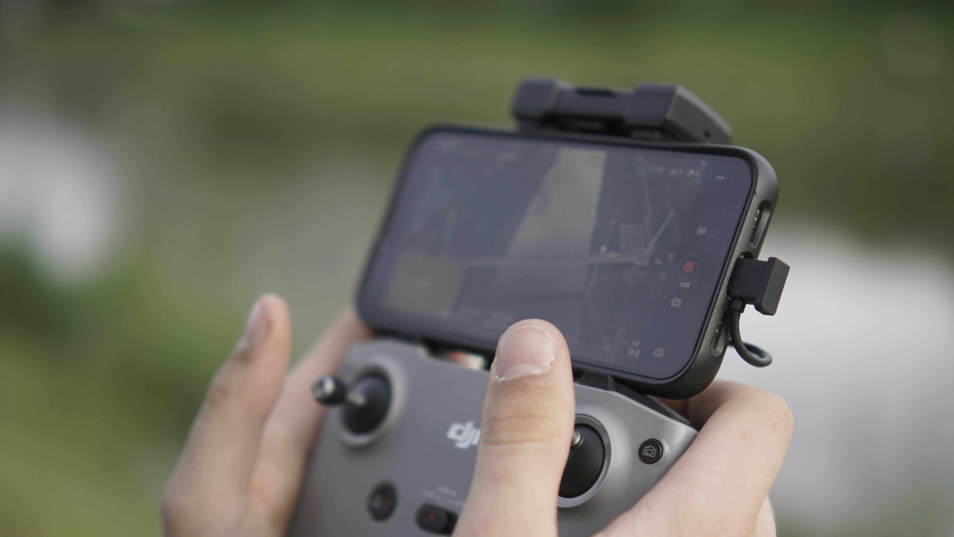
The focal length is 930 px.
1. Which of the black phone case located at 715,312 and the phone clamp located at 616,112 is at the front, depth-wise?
black phone case
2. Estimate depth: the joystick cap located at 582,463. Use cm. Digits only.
28.1
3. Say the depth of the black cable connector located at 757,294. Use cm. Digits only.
28.4
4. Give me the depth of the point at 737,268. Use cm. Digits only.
28.9
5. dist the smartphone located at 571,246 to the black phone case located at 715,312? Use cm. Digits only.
6.0
